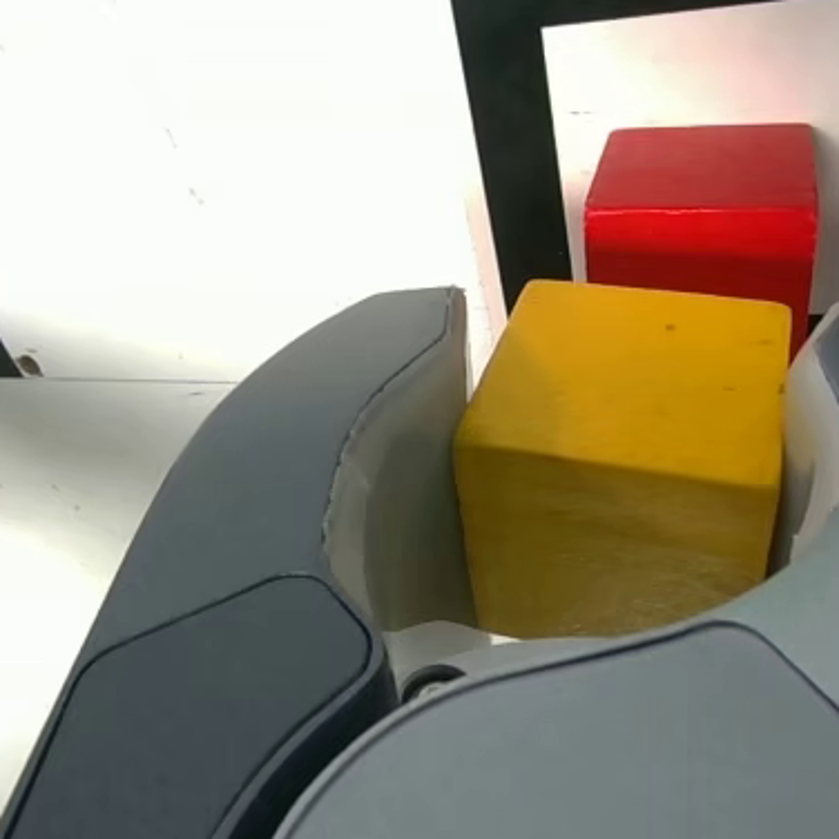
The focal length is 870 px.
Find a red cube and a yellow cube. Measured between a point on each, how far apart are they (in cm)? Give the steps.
Red cube: pixel (704, 210), depth ≈ 15.0 cm
Yellow cube: pixel (619, 434), depth ≈ 10.6 cm
Difference across the image ≈ 4.2 cm
Depth difference = 15.0 - 10.6 = 4.4 cm
Distance = √(difference across the image² + depth difference²) = √(4.2² + 4.4²) = 6.1 cm
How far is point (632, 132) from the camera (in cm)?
18.2
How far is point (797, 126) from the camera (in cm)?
17.4
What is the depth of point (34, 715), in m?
0.451
